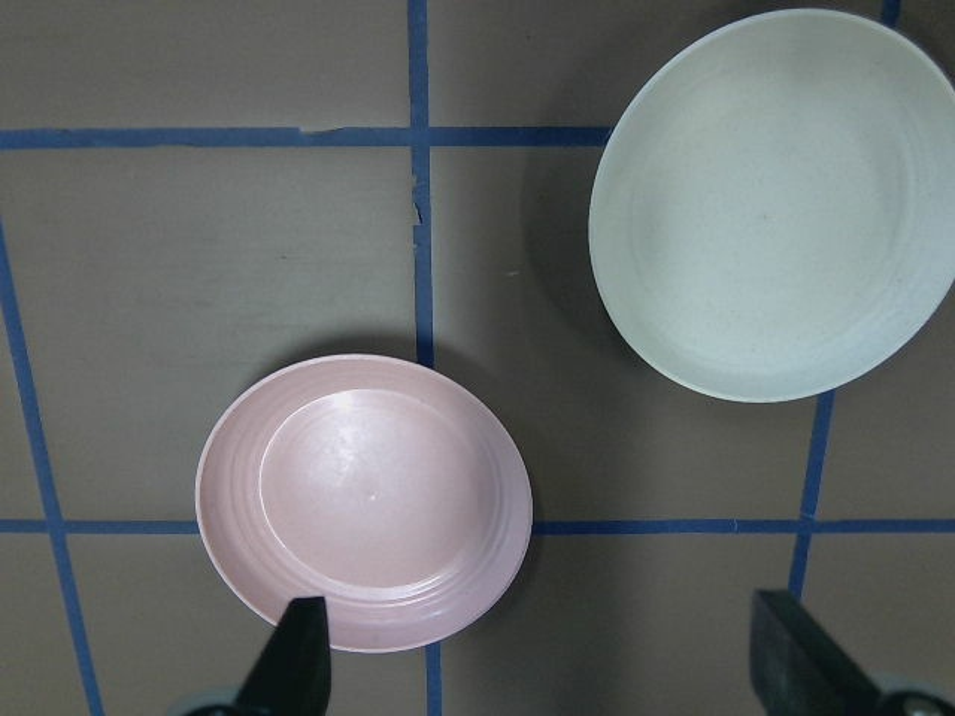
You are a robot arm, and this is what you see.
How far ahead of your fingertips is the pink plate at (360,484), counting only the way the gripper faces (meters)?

0.279 m.

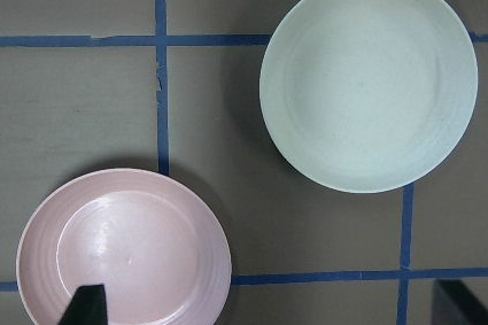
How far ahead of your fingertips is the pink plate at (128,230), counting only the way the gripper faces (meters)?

0.360 m.

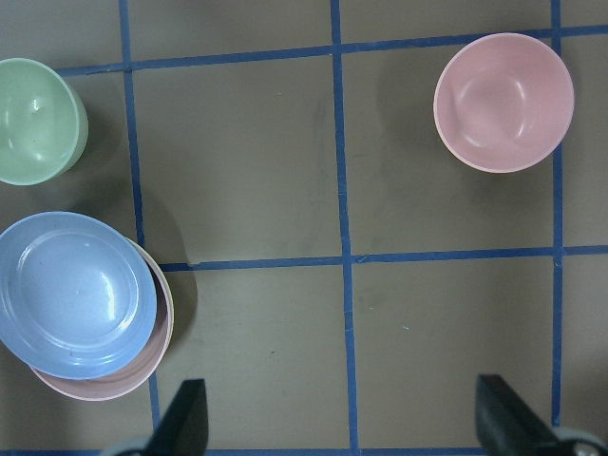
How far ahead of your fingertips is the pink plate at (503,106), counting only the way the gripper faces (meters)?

0.333 m.

